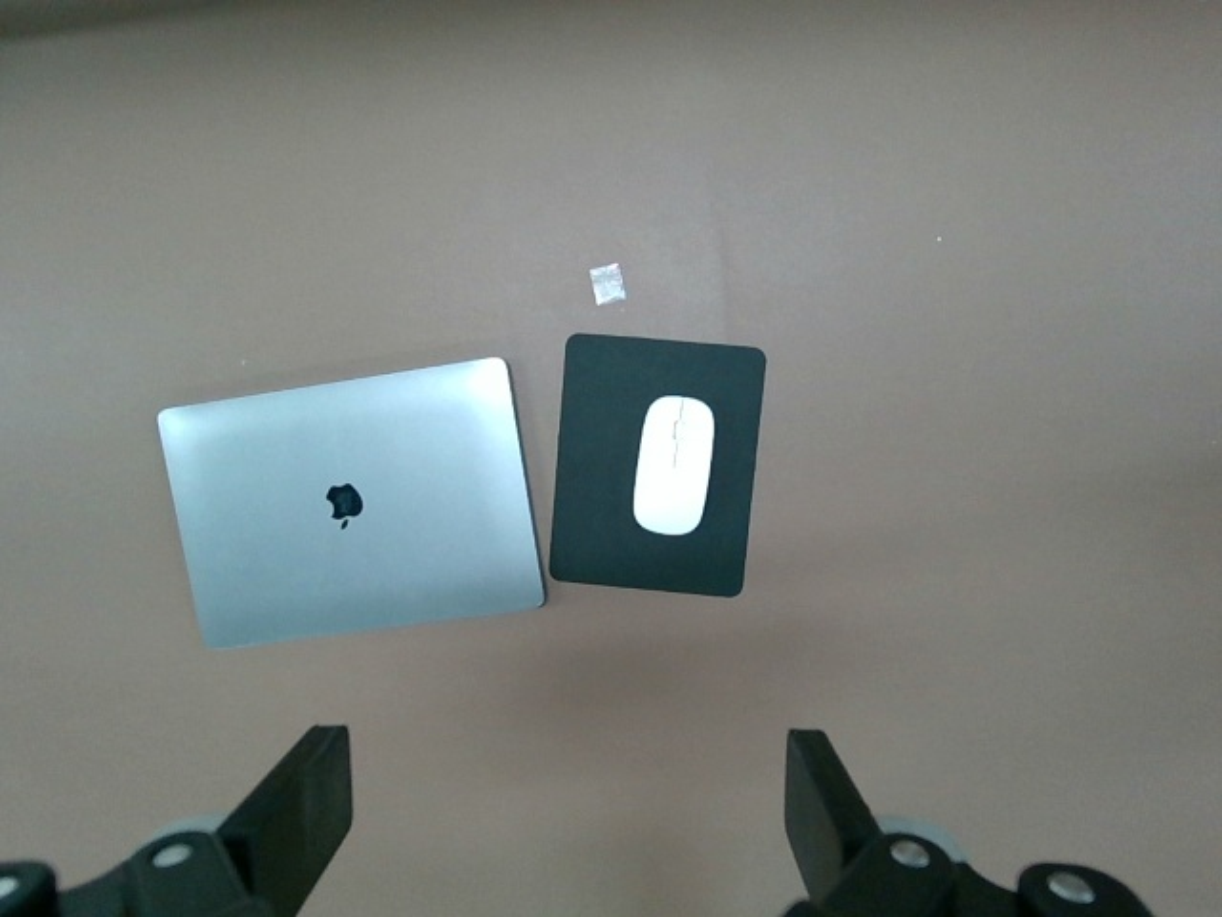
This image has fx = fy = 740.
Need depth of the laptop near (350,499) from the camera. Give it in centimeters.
Looks like 60.3 cm.
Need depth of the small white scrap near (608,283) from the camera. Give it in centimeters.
Looks like 59.4 cm.
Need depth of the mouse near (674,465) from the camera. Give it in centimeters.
Looks like 60.7 cm.
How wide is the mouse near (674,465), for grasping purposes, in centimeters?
Around 5.8 cm, I'd say.
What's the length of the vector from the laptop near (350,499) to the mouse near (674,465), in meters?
roughly 0.267 m
